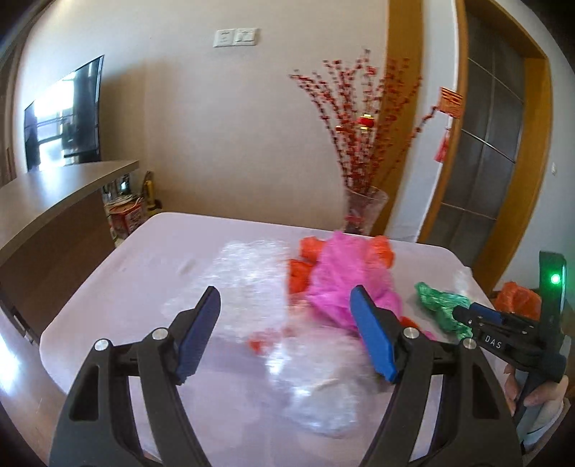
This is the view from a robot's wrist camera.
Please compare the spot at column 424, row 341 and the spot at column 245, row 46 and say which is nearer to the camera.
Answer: the spot at column 424, row 341
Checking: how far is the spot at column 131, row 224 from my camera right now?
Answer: 78.6 centimetres
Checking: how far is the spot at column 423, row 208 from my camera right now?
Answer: 89.7 centimetres
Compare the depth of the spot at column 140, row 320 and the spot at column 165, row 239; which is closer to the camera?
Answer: the spot at column 140, row 320
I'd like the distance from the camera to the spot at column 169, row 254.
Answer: 30.9 centimetres
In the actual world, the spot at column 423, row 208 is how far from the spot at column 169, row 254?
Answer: 103.1 centimetres
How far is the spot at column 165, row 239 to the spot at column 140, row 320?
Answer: 17.4 centimetres
